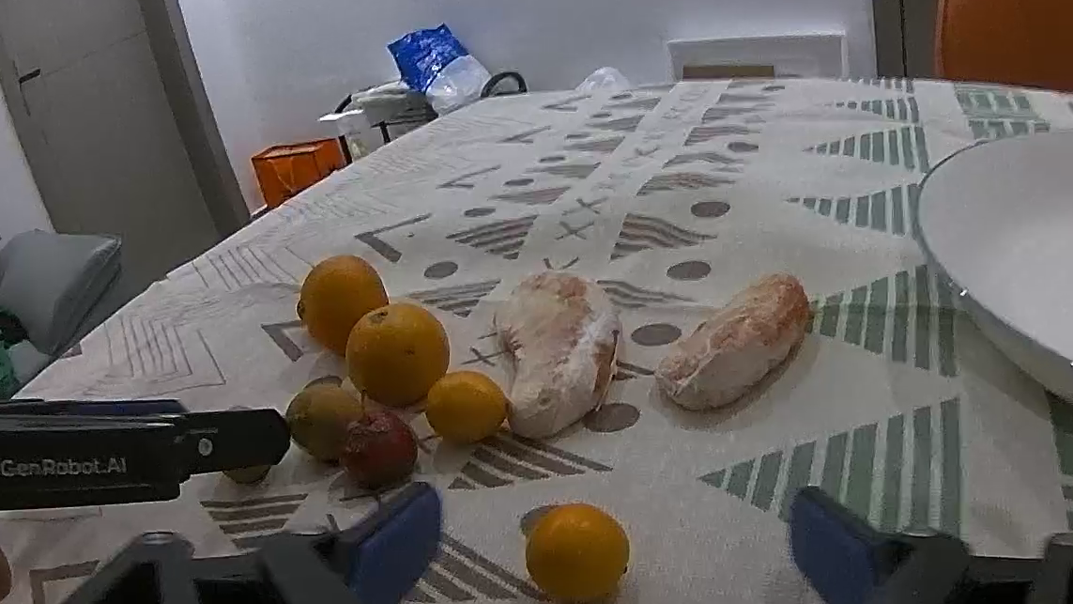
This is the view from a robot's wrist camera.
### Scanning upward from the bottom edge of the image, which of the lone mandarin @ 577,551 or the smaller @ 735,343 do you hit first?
the lone mandarin

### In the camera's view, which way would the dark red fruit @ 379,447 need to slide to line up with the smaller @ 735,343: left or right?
right

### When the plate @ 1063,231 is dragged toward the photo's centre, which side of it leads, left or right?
left

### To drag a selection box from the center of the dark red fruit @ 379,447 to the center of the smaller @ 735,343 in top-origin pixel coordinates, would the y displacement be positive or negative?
negative

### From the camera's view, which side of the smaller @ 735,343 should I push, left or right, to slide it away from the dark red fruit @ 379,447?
left

